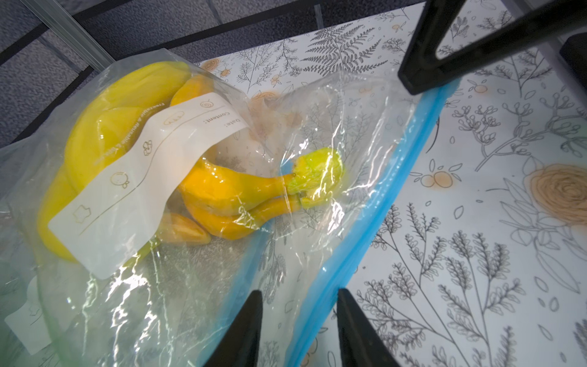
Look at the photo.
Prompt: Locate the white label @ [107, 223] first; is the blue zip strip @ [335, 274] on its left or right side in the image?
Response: right

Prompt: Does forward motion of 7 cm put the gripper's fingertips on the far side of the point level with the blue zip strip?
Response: yes

